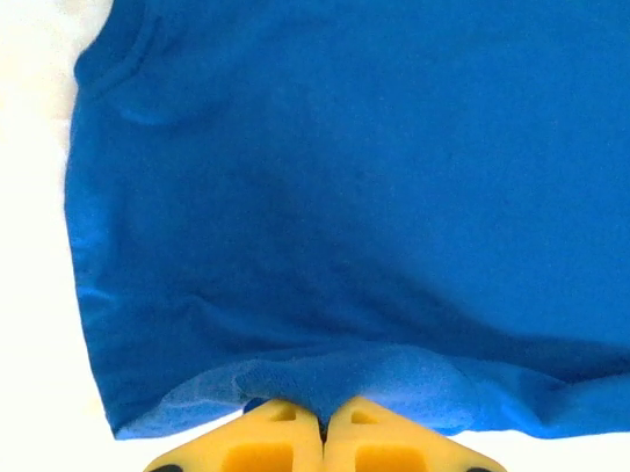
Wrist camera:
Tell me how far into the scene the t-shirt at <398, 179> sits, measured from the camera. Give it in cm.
28.1 cm.
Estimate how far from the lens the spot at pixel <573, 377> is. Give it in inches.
12.5 in.
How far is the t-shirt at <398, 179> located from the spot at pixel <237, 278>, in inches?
4.5 in.
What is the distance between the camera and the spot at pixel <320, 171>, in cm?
26.9 cm.
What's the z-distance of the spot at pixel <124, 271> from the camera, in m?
0.239 m.
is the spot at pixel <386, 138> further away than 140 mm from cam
Yes.
